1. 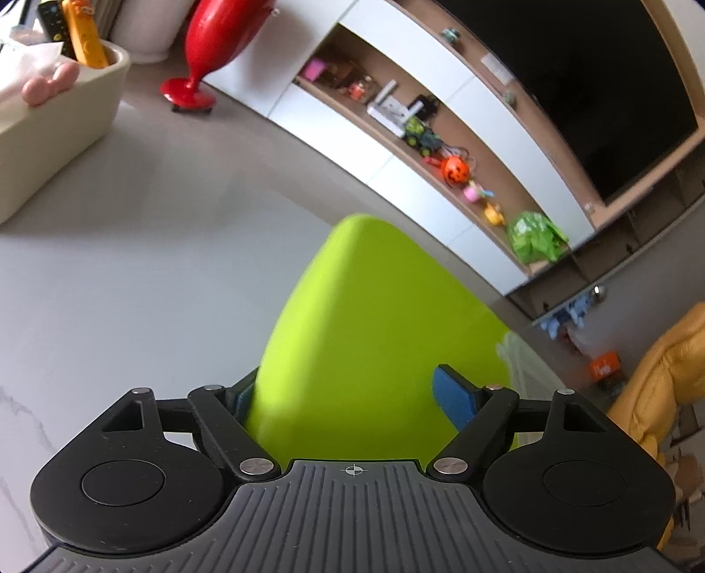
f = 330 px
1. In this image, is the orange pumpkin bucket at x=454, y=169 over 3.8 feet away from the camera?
yes
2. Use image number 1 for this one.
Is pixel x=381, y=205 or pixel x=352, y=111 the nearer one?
pixel x=352, y=111
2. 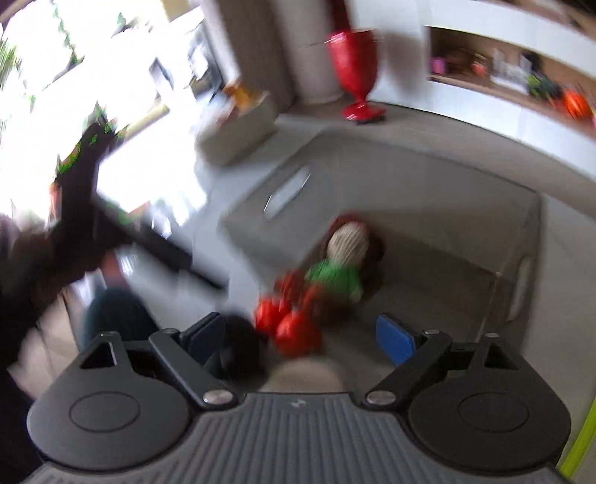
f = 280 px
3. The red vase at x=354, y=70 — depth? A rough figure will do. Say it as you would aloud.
four feet
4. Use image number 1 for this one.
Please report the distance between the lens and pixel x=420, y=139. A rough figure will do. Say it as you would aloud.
five feet
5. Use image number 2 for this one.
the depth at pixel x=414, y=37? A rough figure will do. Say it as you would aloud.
four feet
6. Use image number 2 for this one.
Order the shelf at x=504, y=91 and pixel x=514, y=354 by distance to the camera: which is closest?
pixel x=514, y=354
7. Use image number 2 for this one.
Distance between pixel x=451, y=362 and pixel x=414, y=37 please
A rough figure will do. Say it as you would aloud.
six feet
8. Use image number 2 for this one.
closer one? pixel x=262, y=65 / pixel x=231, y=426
pixel x=231, y=426
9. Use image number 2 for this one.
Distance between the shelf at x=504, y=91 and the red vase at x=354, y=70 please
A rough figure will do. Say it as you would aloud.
three feet
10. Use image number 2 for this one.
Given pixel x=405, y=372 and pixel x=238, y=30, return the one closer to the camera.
pixel x=405, y=372
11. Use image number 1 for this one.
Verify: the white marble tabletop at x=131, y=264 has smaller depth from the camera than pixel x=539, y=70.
yes
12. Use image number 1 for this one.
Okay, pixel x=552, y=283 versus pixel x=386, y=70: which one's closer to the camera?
pixel x=386, y=70
